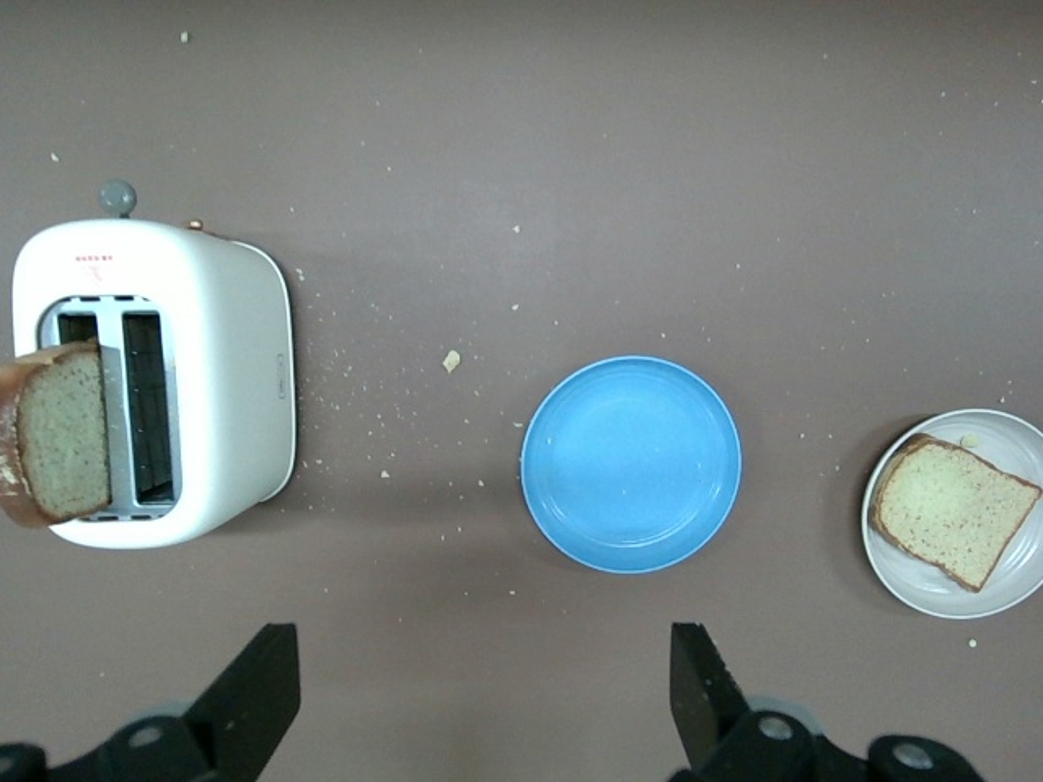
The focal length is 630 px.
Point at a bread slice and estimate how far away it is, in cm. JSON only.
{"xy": [947, 505], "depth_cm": 58.0}
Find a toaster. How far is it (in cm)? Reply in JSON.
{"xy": [183, 308], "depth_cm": 40.9}
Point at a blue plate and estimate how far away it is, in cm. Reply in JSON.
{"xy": [631, 455], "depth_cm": 58.4}
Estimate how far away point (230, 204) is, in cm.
55.7
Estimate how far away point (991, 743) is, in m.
0.626
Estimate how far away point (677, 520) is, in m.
0.590
